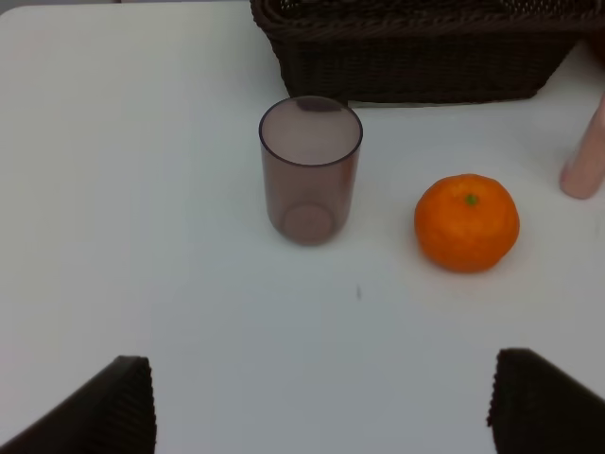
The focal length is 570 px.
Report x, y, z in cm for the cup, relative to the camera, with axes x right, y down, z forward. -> (0.7, -3.4, 36.8)
